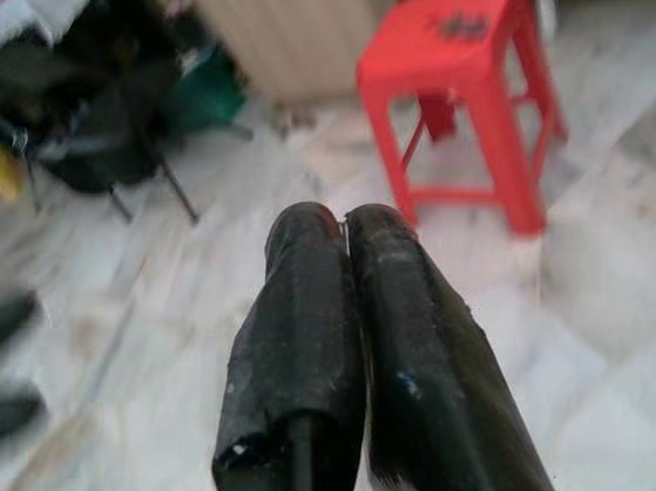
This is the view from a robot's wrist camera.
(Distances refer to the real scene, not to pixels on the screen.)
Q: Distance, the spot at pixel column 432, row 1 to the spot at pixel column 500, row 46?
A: Roughly 20.3 cm.
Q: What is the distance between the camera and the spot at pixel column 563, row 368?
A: It's 81.6 cm away.
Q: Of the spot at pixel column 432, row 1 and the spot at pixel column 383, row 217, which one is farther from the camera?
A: Farther: the spot at pixel column 432, row 1
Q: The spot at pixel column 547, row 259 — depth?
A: Estimated at 93.4 cm.
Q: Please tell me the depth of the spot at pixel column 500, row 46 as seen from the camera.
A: Maybe 78.3 cm.
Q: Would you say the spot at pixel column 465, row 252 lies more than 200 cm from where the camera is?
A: no
